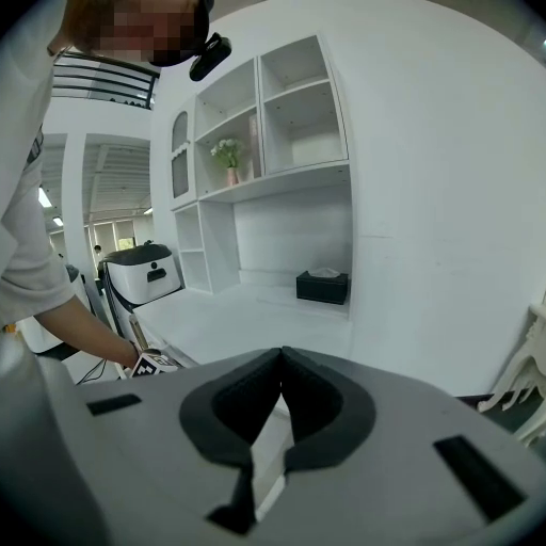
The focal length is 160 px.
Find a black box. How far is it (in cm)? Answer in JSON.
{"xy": [322, 287], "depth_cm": 62.4}
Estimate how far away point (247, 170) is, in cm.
77.3
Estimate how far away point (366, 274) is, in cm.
64.1
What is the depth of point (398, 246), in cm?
55.4
